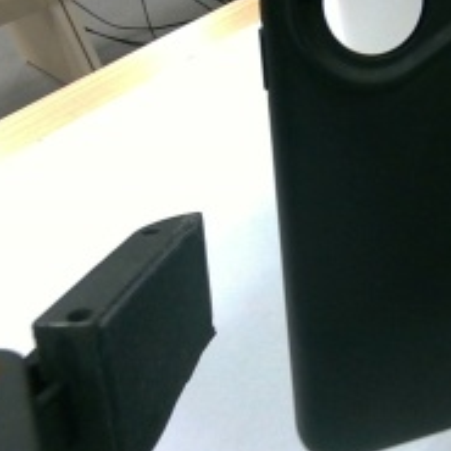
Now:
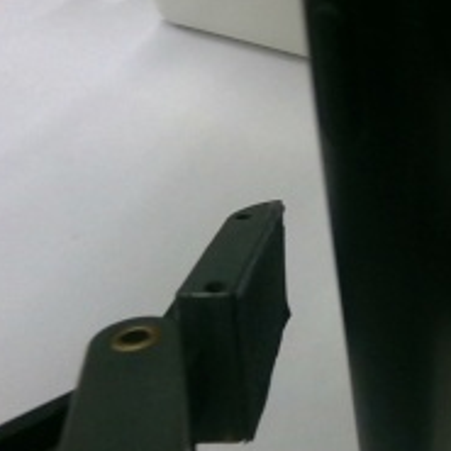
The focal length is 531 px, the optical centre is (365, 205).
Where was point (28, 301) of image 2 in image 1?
hidden
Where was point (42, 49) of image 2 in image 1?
[246, 90]
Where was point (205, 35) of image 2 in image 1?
hidden
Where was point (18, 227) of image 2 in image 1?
hidden
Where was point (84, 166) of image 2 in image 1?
[270, 205]
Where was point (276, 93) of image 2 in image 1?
hidden
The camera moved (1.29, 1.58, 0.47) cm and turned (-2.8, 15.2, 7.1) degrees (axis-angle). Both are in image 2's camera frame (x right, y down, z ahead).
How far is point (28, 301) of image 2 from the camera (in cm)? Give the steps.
Match in image 1: hidden, so can't triangulate
Depth by eye: about 20.1 cm
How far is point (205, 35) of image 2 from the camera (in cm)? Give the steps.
Match in image 1: hidden, so can't triangulate
Depth by eye: about 34.4 cm
